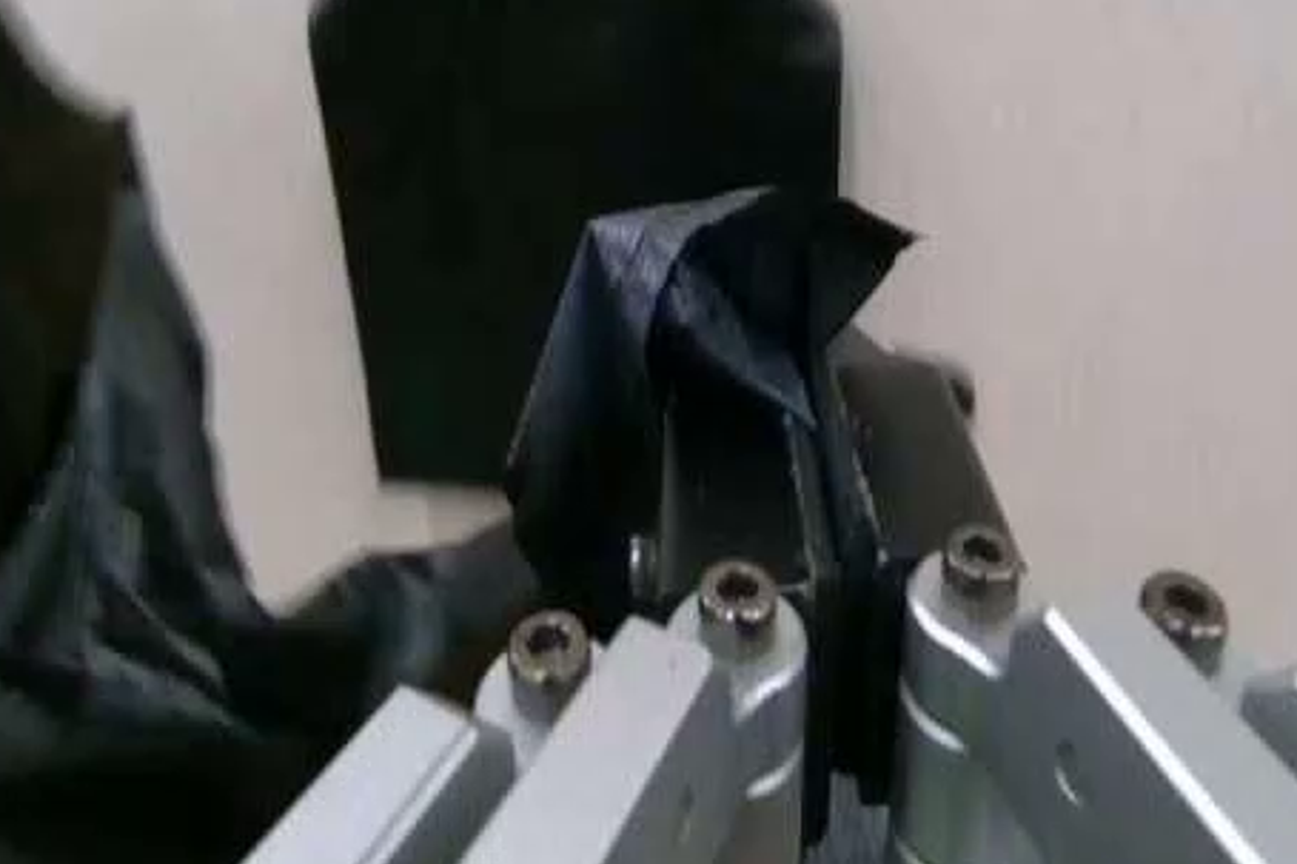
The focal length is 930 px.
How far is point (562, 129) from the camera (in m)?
0.507
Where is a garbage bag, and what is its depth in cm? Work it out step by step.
Location: (565, 32)
Endpoints: (320, 93), (827, 11)
Apparent size = √((827 - 320)² + (93 - 11)²) = 514 px
True size ≈ 28.8 cm
Depth = focal length × true size / apparent size = 930 × 28.8 / 514 = 52.1 cm
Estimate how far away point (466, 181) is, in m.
0.532
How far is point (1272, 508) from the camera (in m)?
0.487
